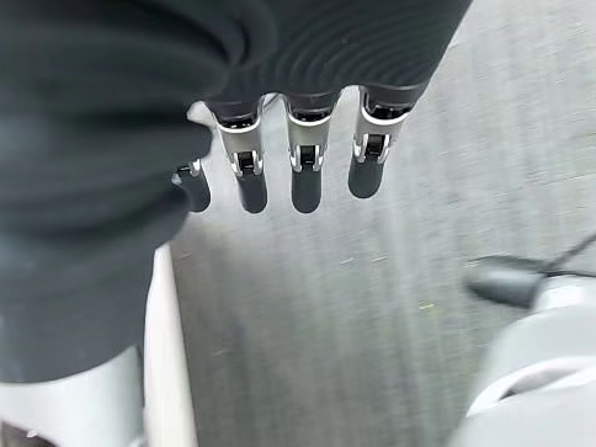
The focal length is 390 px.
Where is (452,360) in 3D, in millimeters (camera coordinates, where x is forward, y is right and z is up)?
(608, 242, -216)

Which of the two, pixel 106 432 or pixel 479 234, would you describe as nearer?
pixel 106 432

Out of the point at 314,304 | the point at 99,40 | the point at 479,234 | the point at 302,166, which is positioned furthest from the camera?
the point at 314,304

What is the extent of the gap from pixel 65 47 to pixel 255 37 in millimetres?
36

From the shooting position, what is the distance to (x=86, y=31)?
1.65 inches

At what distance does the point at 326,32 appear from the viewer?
0.077m

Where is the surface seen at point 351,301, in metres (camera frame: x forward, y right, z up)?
(0.675, 0.093, -0.137)

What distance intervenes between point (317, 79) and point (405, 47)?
0.020 m

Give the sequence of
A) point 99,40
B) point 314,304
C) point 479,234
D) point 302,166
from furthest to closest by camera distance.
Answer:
point 314,304 → point 479,234 → point 302,166 → point 99,40

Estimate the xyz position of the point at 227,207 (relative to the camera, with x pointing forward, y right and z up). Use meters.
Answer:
(0.785, -0.145, 0.032)

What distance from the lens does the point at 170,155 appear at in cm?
6.3

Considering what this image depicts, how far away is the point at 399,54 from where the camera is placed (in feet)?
0.292

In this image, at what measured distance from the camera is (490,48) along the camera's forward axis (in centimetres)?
60.2

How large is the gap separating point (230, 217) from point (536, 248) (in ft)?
1.716

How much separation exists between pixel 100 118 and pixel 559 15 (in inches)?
27.81

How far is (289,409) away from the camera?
0.727 meters

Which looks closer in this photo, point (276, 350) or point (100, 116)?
point (100, 116)

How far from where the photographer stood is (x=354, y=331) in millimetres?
673

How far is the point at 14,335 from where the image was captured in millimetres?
49

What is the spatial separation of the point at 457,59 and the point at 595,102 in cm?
19.3

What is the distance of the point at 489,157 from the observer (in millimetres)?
597

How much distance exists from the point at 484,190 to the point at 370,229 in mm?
179
